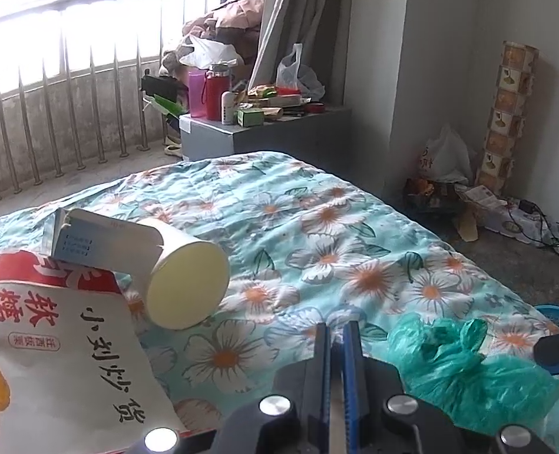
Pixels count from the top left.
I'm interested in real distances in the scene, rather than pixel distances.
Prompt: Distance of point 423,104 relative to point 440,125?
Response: around 0.19m

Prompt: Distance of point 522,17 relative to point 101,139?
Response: around 2.37m

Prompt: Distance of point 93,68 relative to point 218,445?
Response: around 2.27m

